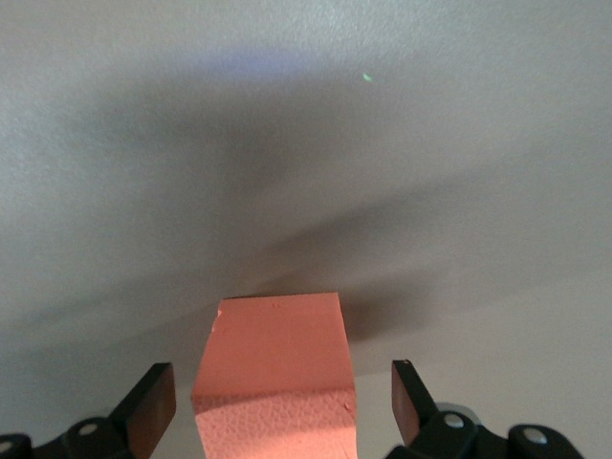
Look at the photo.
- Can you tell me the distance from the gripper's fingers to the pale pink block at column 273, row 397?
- Distance is 1.4 inches.
